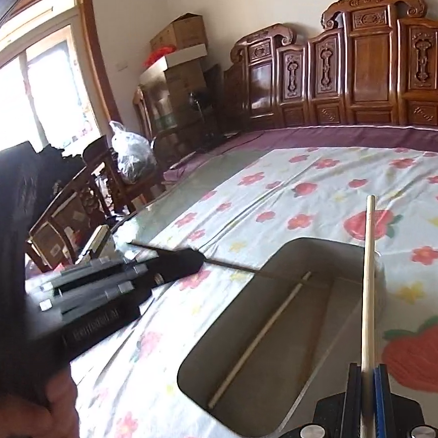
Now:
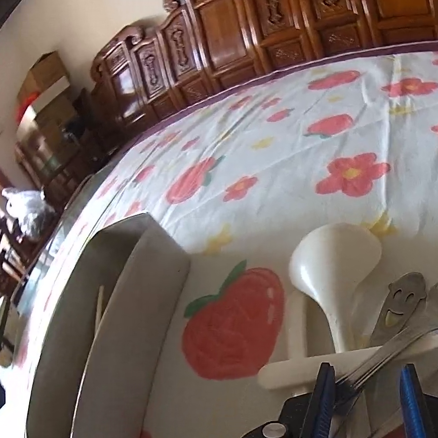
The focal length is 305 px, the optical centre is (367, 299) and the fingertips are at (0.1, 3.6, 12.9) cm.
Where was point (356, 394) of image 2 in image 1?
out of view
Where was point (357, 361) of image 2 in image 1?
out of view
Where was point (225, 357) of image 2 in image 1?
[421, 376]
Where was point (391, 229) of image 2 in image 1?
out of view
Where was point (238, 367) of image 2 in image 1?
[432, 385]
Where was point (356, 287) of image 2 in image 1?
out of view
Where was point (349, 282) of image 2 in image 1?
out of view
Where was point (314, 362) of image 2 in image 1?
out of view
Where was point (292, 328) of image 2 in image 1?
out of view
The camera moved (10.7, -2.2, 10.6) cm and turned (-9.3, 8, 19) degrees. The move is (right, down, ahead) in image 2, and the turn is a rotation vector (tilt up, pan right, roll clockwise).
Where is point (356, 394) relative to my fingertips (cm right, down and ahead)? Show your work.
Same point in image 1: out of view, so can't triangulate
Estimated depth ≈ 13.2 cm
Right of the camera ≈ -0.5 cm
Down from the camera ≈ 4.3 cm
Offset = (right, down, depth) − fingertips = (-0.5, 4.3, 13.2) − (0.1, 3.6, 12.9) = (-0.6, 0.7, 0.3) cm
Between the fingers? yes
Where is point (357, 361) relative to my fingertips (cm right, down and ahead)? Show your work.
Same point in image 1: out of view, so can't triangulate
Estimated depth ≈ 13.5 cm
Right of the camera = (x − centre x) × depth ÷ focal length = (357 − 367) × 13.5 ÷ 305 = -0.4 cm
Down from the camera = (y − centre y) × depth ÷ focal length = (361 − 299) × 13.5 ÷ 305 = 2.7 cm
Offset = (right, down, depth) − fingertips = (-0.4, 2.7, 13.5) − (0.1, 3.6, 12.9) = (-0.5, -0.9, 0.6) cm
Between the fingers? maybe
